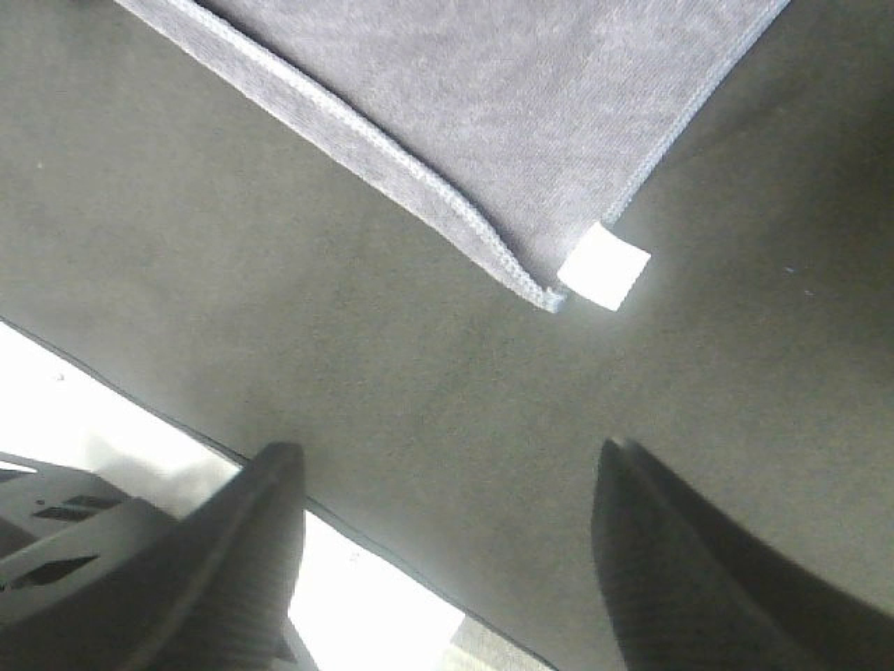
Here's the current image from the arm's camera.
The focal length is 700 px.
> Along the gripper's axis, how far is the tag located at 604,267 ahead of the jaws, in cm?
15 cm
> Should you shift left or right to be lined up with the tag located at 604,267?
Right
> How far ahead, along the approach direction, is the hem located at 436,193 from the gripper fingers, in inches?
7 in
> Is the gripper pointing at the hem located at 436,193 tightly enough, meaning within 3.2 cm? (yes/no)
Yes
